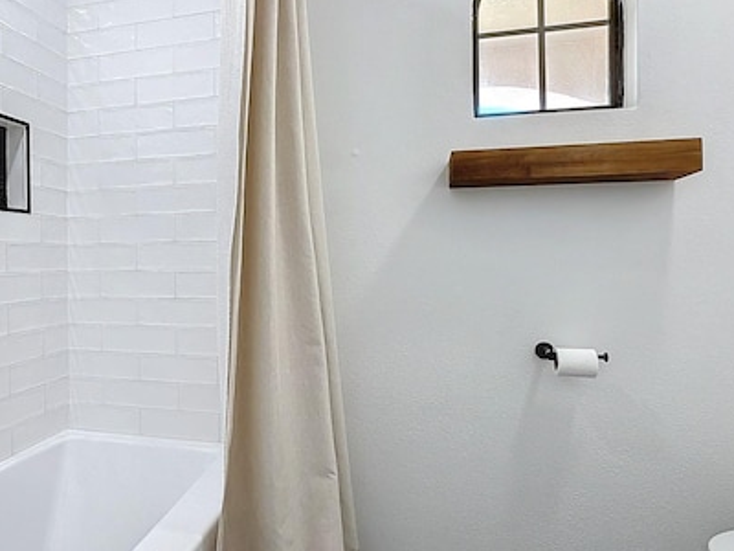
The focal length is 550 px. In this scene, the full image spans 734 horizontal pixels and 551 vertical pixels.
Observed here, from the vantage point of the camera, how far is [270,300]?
129 centimetres

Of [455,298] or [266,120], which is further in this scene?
[455,298]

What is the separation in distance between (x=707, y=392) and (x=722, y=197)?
21.6 inches

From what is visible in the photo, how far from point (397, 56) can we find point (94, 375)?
60.1 inches

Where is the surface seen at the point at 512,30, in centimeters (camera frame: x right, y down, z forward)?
(46, -80, 185)

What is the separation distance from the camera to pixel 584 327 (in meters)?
1.74

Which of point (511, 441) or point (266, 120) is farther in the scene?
point (511, 441)

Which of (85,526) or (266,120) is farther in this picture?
(85,526)

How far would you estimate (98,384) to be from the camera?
1.89 metres

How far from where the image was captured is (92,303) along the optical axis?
6.16 feet

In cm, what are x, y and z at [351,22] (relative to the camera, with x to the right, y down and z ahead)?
(-6, -83, 177)

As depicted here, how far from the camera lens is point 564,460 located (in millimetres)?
1767

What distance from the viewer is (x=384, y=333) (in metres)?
1.81

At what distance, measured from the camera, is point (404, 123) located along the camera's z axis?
5.79 feet

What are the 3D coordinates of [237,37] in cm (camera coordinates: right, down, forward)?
(-31, -56, 123)

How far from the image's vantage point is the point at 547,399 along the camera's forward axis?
177 cm

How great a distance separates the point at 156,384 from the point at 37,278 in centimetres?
55

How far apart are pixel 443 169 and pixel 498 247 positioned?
0.29m

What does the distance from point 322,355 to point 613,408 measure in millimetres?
922

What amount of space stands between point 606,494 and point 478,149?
1092 mm

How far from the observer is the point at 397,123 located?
5.80 ft
